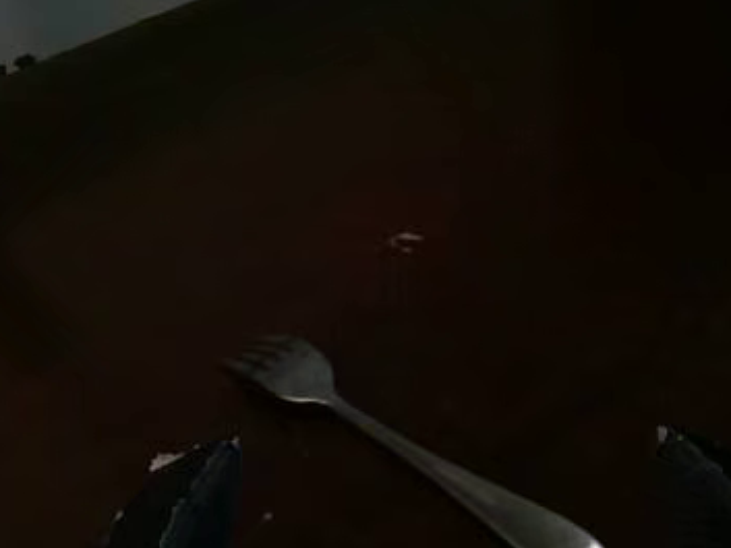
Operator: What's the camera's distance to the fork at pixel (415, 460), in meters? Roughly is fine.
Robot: 0.27 meters.
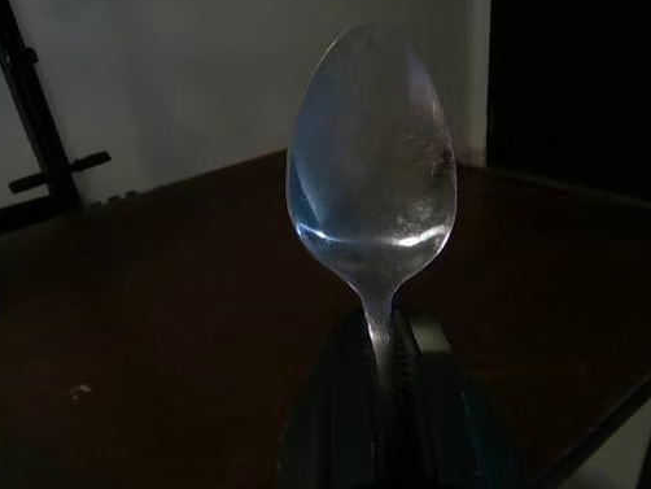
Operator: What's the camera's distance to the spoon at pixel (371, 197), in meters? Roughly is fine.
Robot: 0.12 meters.
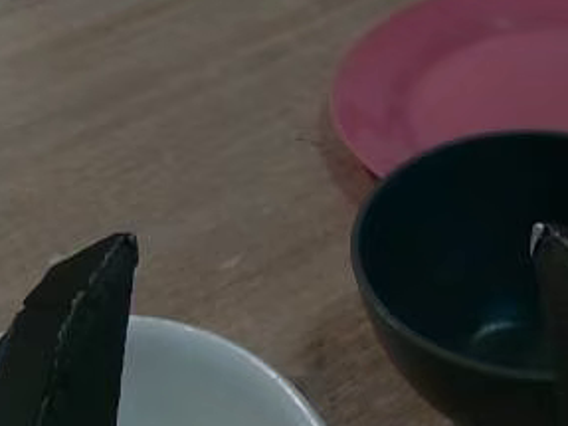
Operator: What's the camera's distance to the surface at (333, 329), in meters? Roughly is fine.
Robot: 0.28 meters.
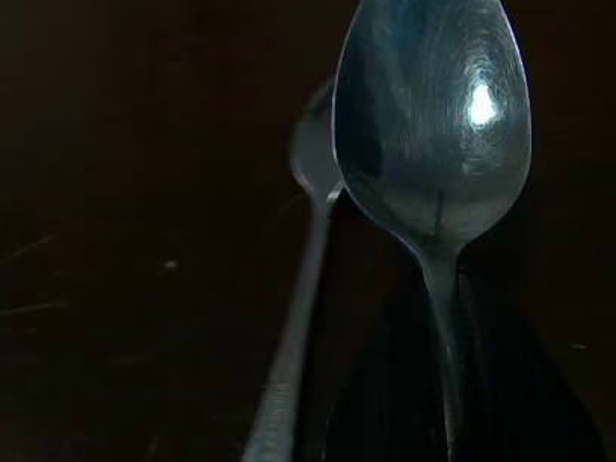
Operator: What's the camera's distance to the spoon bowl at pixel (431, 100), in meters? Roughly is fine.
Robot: 0.12 meters.
